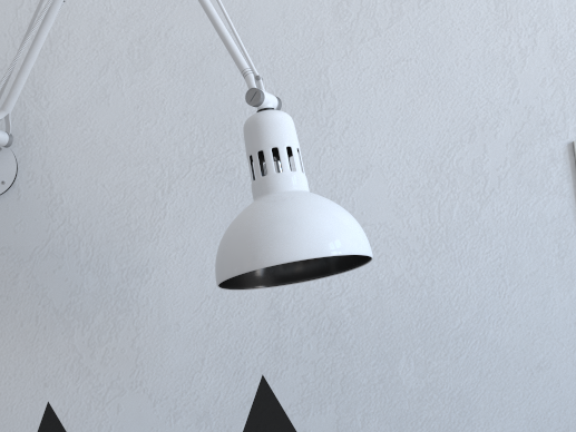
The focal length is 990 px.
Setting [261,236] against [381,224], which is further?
[381,224]

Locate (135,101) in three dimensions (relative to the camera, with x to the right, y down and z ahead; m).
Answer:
(-0.23, -0.17, 1.56)

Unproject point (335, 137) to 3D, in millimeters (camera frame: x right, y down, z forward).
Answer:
(74, -119, 1528)

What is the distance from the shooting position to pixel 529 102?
1512mm

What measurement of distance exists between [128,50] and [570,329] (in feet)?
2.62

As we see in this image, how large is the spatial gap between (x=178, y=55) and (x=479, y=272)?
57 centimetres

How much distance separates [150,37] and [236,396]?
57cm

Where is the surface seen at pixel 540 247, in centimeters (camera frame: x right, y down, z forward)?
(38, 5, 147)

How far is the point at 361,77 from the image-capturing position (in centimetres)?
154

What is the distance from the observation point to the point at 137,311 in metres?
1.51

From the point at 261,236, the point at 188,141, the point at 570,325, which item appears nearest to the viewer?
the point at 261,236

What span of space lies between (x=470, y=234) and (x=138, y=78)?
22.1 inches

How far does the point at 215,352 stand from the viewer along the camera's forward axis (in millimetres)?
1488

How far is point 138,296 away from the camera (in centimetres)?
151

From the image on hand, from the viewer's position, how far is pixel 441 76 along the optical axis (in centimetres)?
153

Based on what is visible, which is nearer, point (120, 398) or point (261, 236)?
point (261, 236)

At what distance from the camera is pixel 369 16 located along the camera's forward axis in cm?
156

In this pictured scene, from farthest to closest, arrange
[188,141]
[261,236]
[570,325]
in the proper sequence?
[188,141] > [570,325] > [261,236]

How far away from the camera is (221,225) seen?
1.52 metres

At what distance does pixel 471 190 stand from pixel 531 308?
202mm

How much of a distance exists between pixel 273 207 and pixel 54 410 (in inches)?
20.9

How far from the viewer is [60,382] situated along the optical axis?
1500 mm
